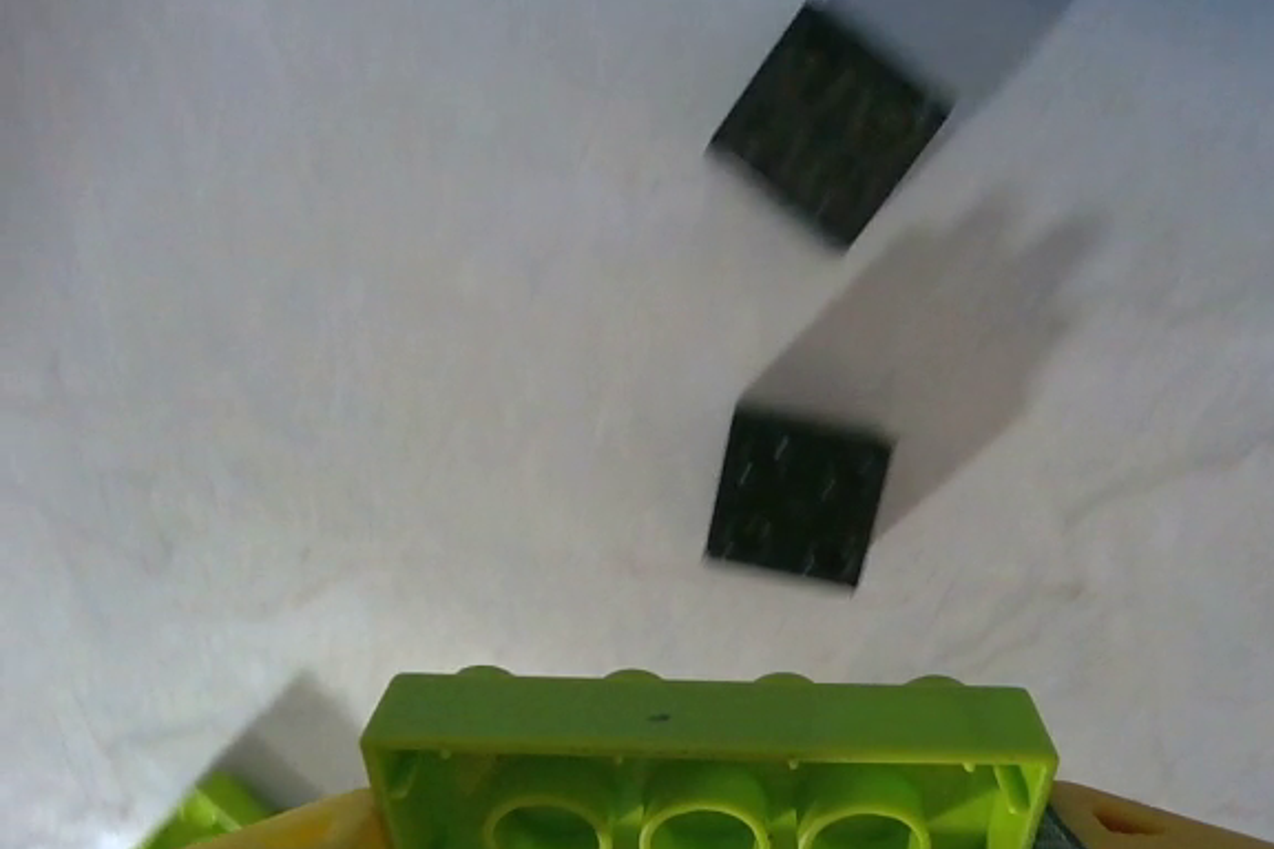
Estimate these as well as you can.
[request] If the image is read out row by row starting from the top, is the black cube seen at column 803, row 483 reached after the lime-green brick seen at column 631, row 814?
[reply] no
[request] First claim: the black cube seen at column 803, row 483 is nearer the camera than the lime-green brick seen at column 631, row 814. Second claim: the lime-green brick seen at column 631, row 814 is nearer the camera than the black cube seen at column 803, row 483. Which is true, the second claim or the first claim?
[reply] the second claim
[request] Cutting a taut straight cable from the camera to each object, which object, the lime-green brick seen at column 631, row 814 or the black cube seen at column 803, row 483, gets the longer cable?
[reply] the black cube
